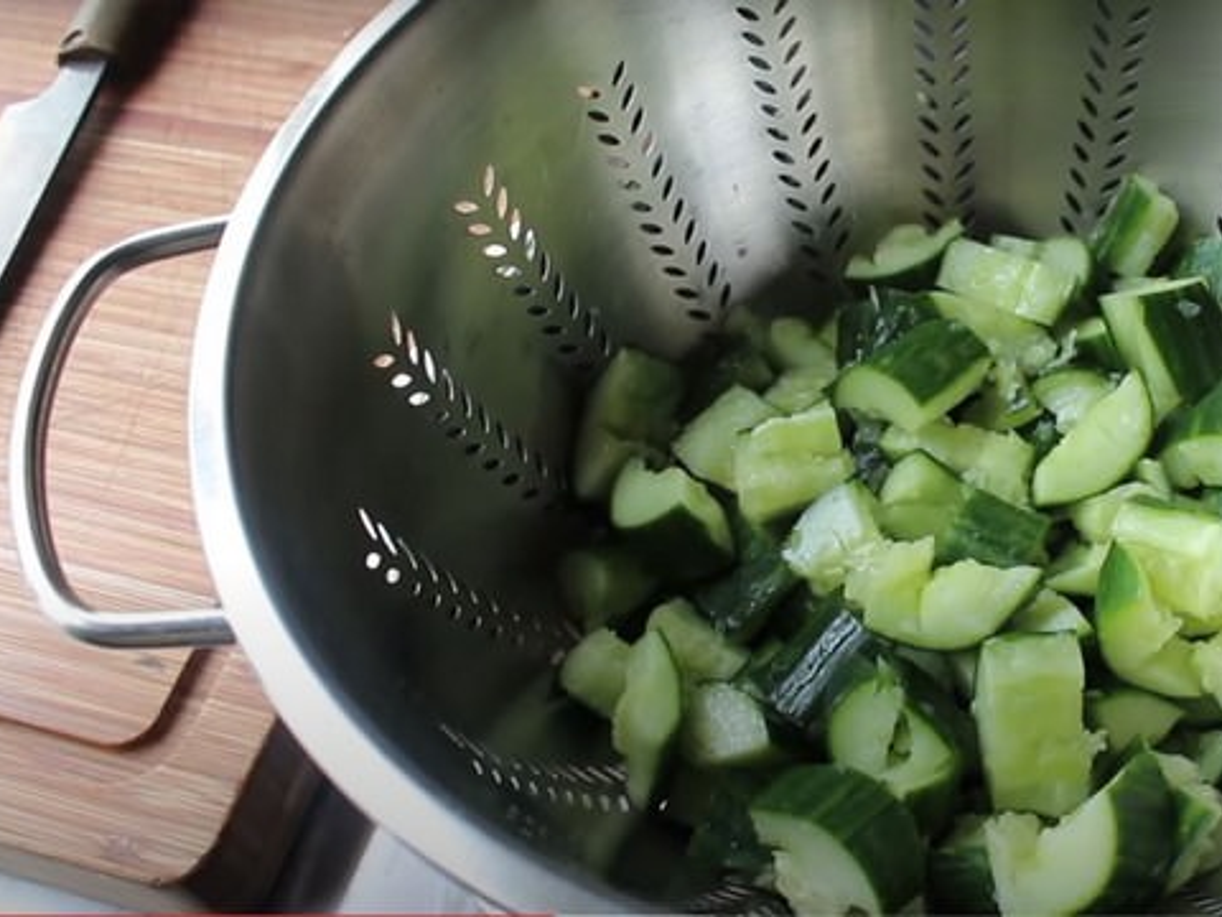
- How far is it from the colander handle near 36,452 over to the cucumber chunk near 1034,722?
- ~197 millimetres
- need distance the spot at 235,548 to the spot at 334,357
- ~62 millimetres
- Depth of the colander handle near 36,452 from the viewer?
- ~408 millimetres
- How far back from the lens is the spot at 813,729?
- ~465 millimetres
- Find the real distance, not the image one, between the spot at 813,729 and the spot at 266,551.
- ~126 millimetres
